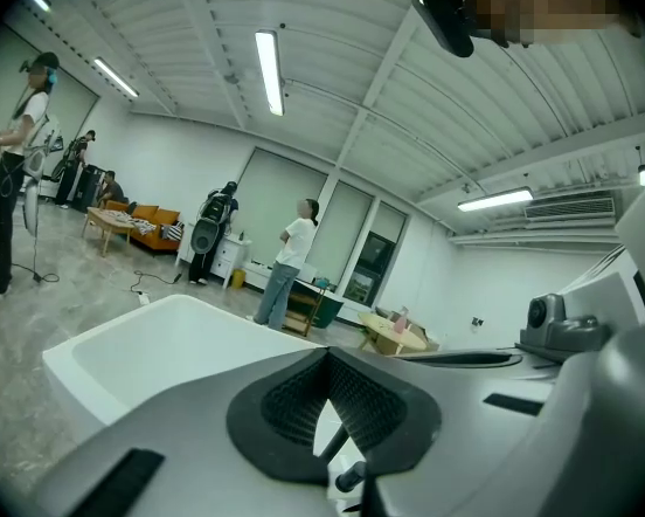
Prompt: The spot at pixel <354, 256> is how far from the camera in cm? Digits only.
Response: 332

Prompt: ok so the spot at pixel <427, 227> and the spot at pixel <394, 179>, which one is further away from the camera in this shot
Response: spot at pixel <427, 227>

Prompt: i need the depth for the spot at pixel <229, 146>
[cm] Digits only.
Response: 286

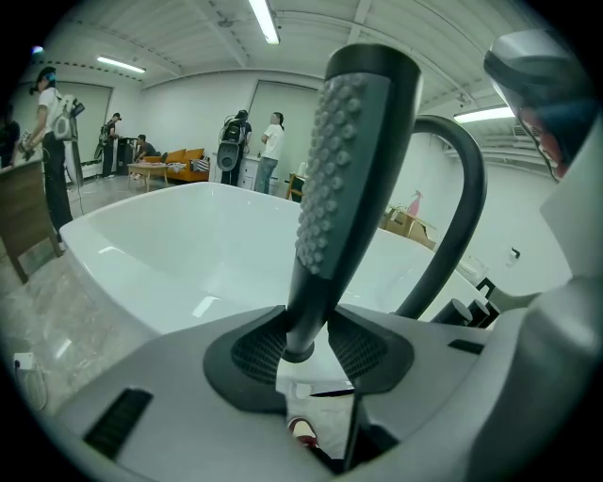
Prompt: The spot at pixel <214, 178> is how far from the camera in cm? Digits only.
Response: 234

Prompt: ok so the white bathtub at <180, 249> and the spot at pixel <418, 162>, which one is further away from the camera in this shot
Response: spot at pixel <418, 162>

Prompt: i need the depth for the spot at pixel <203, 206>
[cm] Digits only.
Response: 63

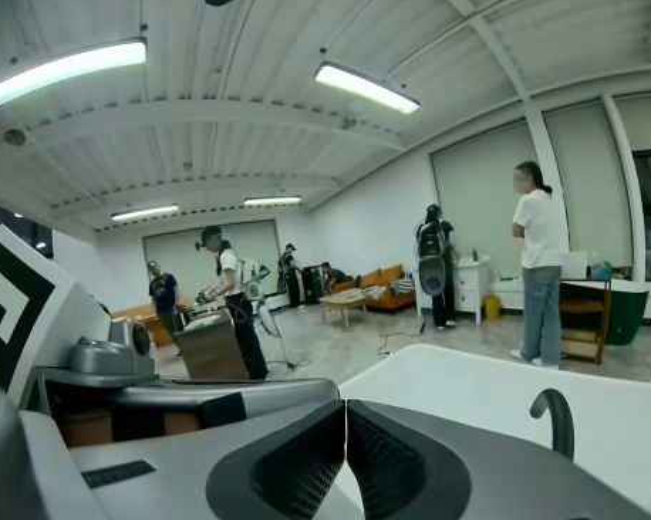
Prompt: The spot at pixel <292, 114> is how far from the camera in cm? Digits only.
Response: 222

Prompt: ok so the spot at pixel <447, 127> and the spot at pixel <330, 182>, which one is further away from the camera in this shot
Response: spot at pixel <330, 182>

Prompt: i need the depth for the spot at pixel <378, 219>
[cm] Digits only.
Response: 409

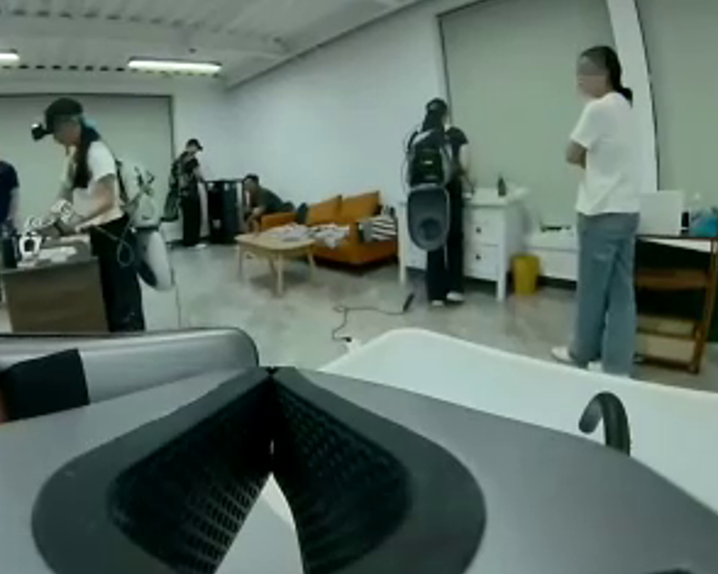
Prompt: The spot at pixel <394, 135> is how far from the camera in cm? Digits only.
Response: 366

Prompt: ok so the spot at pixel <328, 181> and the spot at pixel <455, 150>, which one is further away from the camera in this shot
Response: spot at pixel <328, 181>

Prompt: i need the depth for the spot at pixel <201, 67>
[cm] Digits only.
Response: 343

